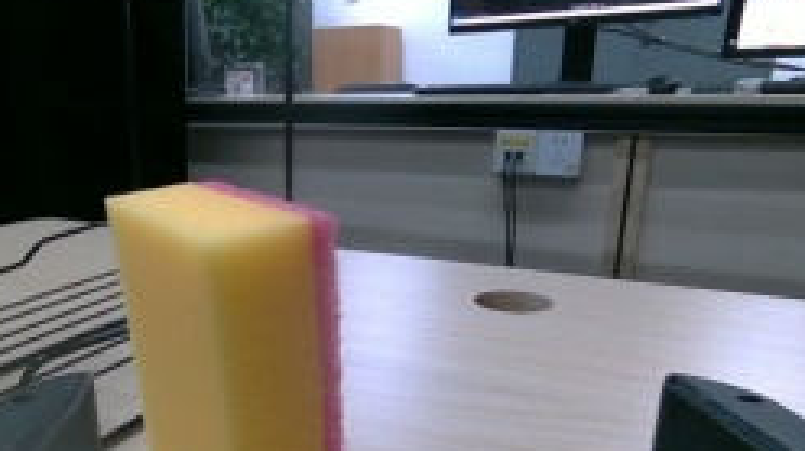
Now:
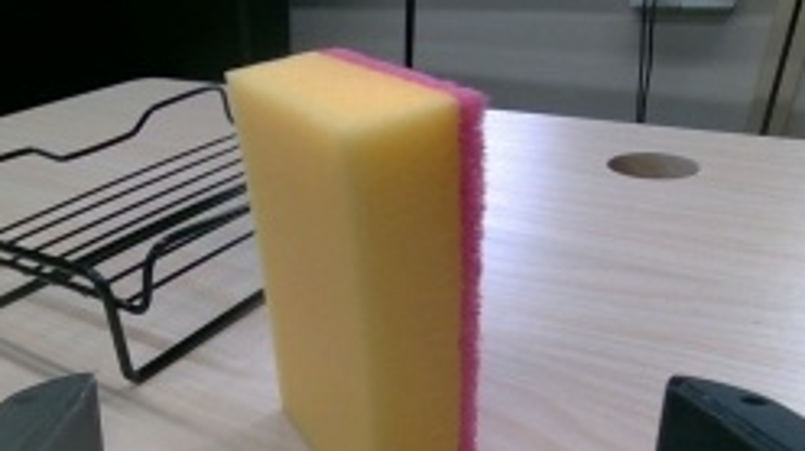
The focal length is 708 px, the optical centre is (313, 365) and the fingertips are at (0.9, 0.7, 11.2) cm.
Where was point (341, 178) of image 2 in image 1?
[205, 286]
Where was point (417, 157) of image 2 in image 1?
[274, 268]
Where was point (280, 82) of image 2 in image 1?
[152, 206]
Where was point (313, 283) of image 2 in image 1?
[181, 388]
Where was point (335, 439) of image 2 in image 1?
out of view
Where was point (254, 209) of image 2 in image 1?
[128, 321]
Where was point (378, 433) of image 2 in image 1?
out of view
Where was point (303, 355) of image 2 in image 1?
out of view
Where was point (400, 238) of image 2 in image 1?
[261, 341]
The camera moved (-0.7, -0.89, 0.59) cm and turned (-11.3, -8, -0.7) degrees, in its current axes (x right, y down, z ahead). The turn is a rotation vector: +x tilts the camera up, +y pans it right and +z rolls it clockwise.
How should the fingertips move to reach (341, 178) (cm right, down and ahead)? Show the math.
Same point in image 1: (205, 286)
Lens distortion: small
With the camera's turn undone = (205, 286) rotated by (11.3, 8, 0.7) degrees = (304, 140)
Parallax in y = 140 − 178 = -38 px
Pixels from centre = 140 − 365 = -225 px
Depth = (focal length × move down − pixels from centre × move ahead) ÷ parallax = (708 × (-0.89) − (-225) × 0.59) ÷ (-38) = (-630.12 − (-132.75)) ÷ (-38) = -497.37 ÷ (-38) = 13.1 cm
Right of the camera = (x − centre x) × depth ÷ focal length = (341 − 313) × 13.1 ÷ 708 = 0.5 cm
Down from the camera = (y − centre y) × depth ÷ focal length = (178 − 365) × 13.1 ÷ 708 = -3.5 cm
Offset = (right, down, depth) − fingertips = (0.5, -3.5, 13.1) − (0.9, 0.7, 11.2) = (-0.4, -4.2, 1.9) cm
Would closing now pinch that exact spot? no
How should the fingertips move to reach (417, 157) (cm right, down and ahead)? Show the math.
Same point in image 1: (274, 268)
Lens distortion: small
With the camera's turn undone = (274, 268) rotated by (11.3, 8, 0.7) degrees = (376, 119)
Parallax in x = 376 − 417 = -41 px
Pixels from centre = 376 − 313 = 63 px
Depth = (focal length × move right − pixels from centre × move ahead) ÷ parallax = (708 × (-0.7) − 63 × 0.59) ÷ (-41) = (-495.6 − 37.17) ÷ (-41) = -532.77 ÷ (-41) = 13.0 cm
Right of the camera = (x − centre x) × depth ÷ focal length = (417 − 313) × 13.0 ÷ 708 = 1.9 cm
Down from the camera = (y − centre y) × depth ÷ focal length = (157 − 365) × 13.0 ÷ 708 = -3.8 cm
Offset = (right, down, depth) − fingertips = (1.9, -3.8, 13.0) − (0.9, 0.7, 11.2) = (1.0, -4.5, 1.8) cm
Would closing now pinch that exact spot? no
